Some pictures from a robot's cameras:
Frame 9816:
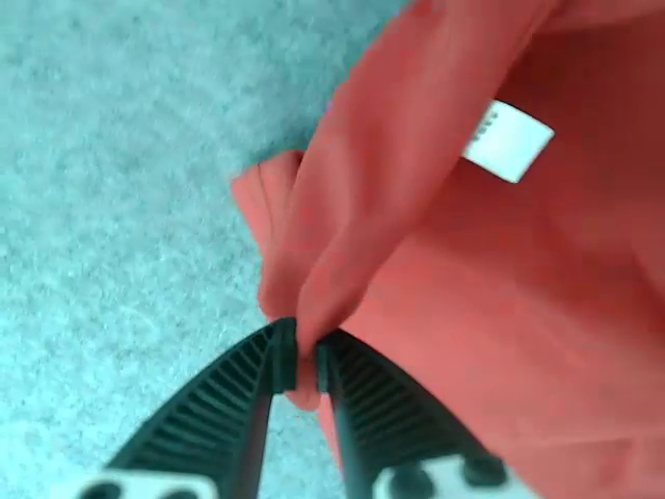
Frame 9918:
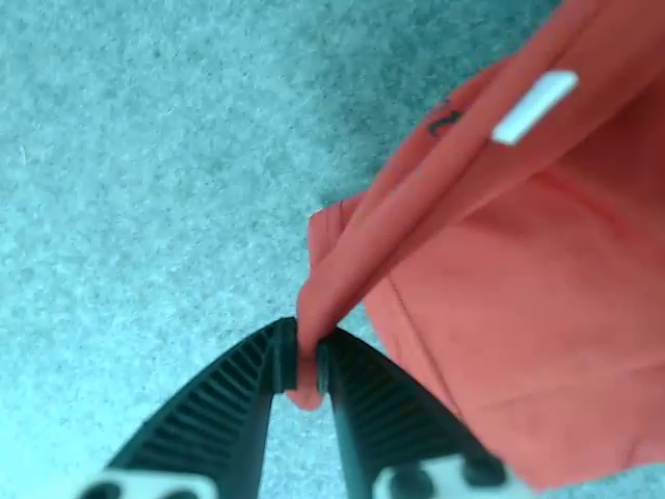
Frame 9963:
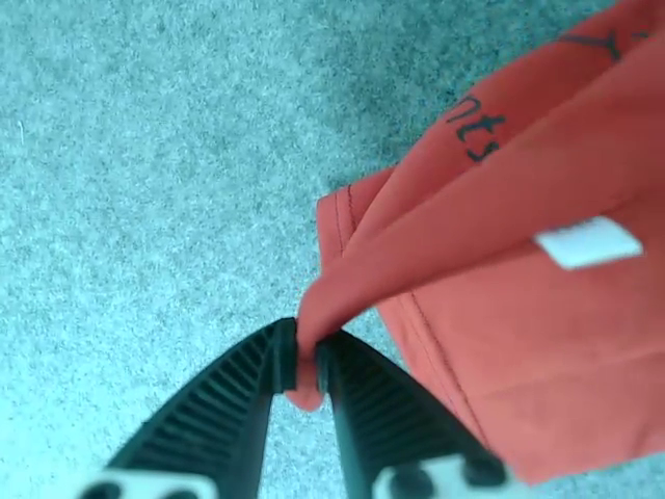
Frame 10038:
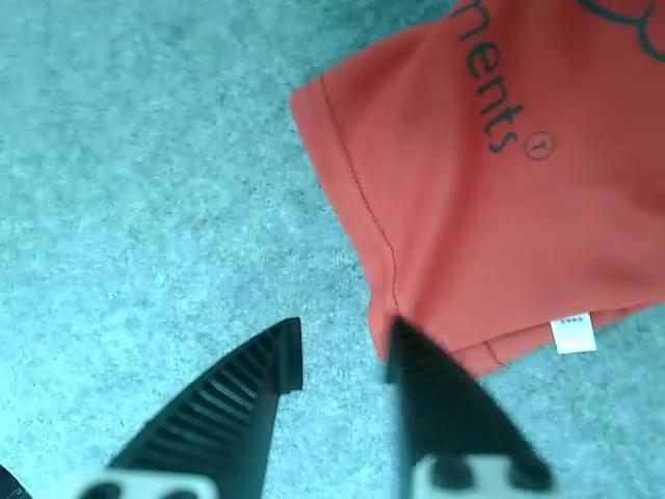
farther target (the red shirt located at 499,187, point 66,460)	point 66,460
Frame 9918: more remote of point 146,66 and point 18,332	point 18,332
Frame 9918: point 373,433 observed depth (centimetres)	9.0
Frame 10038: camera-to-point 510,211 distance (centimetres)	20.6
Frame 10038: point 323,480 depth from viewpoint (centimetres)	27.8
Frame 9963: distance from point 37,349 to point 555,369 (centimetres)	30.9
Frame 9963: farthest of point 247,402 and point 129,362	point 129,362
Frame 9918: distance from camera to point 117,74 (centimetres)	25.1
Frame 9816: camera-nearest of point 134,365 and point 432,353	point 432,353
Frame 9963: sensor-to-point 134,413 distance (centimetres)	29.4
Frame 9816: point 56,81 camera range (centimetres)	21.0
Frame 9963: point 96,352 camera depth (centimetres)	29.4
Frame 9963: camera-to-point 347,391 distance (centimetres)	10.4
